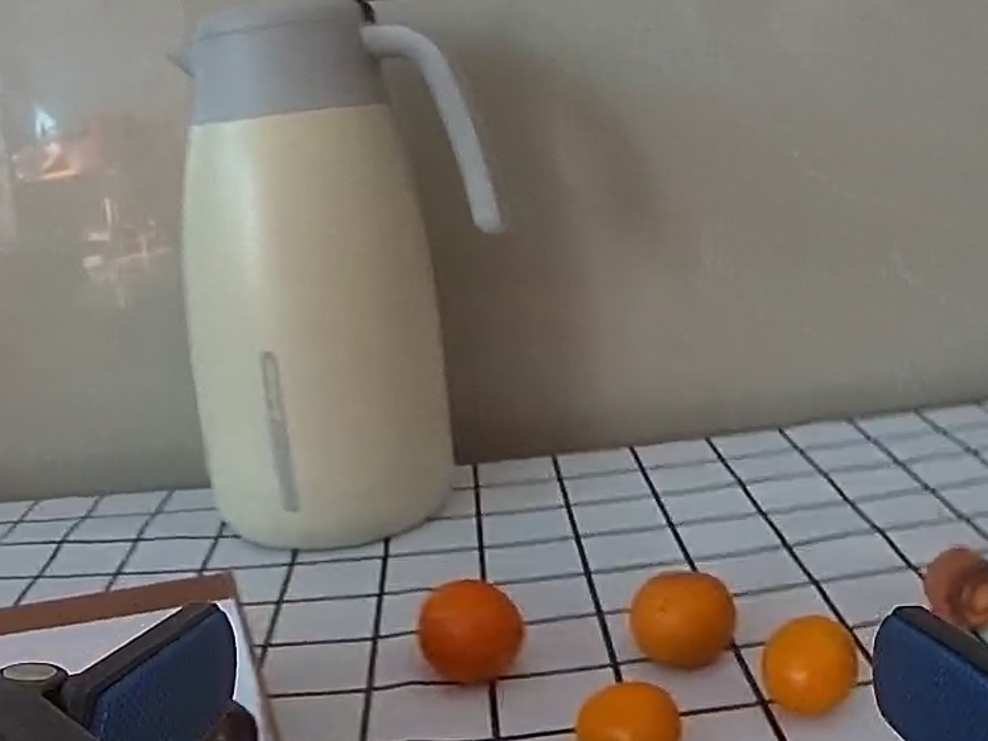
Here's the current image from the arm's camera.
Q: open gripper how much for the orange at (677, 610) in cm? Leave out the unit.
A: 3.9
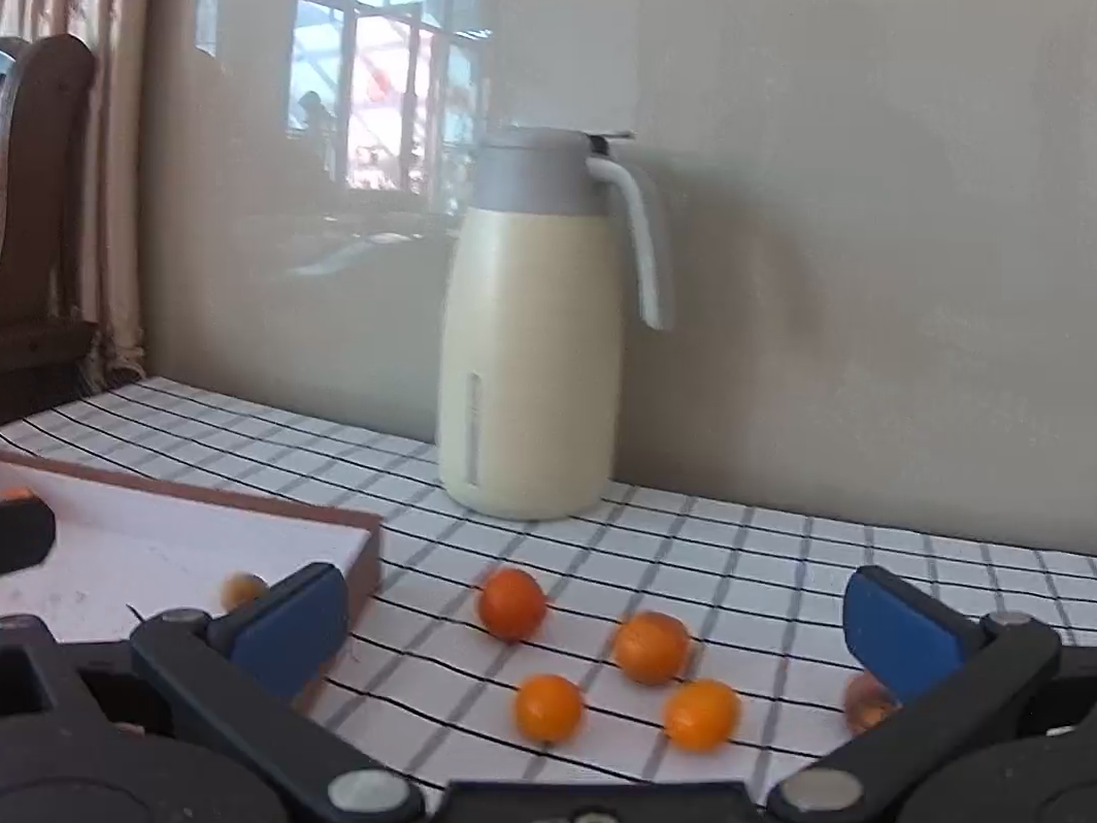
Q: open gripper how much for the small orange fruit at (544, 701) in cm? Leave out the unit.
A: 3.1
